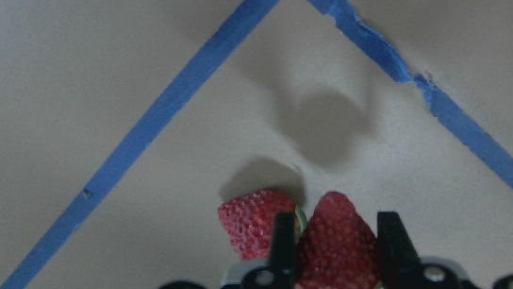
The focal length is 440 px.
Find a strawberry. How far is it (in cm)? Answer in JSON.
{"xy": [246, 216], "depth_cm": 17.6}
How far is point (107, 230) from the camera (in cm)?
20.8
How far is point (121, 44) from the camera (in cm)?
17.0
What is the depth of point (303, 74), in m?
0.171
